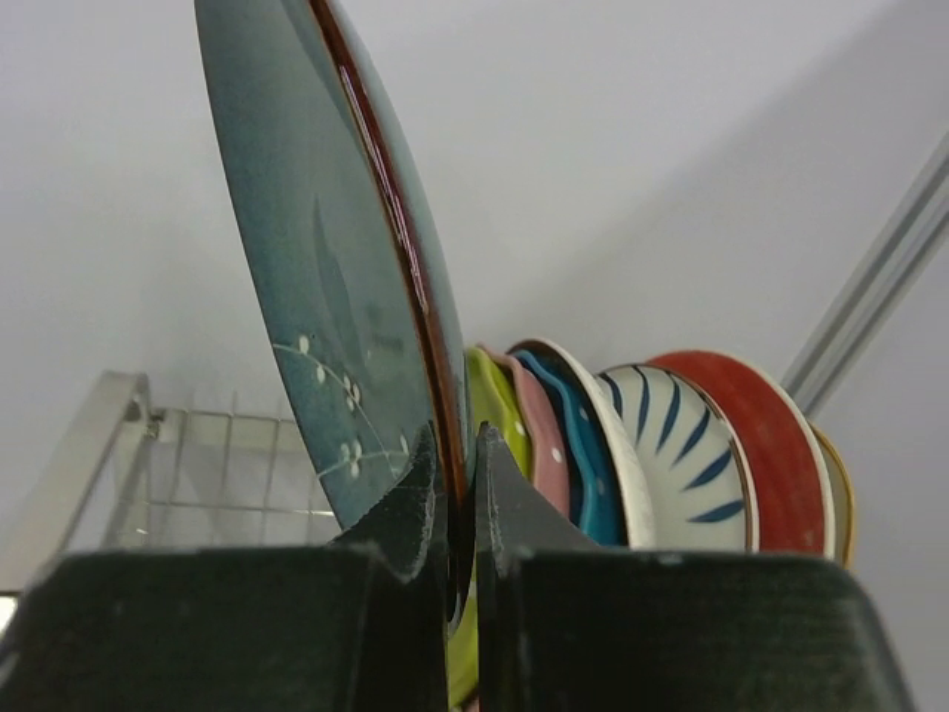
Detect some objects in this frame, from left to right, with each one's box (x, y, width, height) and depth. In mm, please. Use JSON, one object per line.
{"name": "metal dish rack", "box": [0, 372, 340, 223], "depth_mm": 349}
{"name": "pink plate", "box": [479, 344, 90, 172], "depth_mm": 249}
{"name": "blue plate", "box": [513, 350, 111, 196], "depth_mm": 246}
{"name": "white plate", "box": [515, 338, 142, 211], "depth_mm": 238}
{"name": "blue striped white plate", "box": [598, 365, 161, 185], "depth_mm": 303}
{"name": "red plate", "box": [649, 350, 186, 208], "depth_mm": 294}

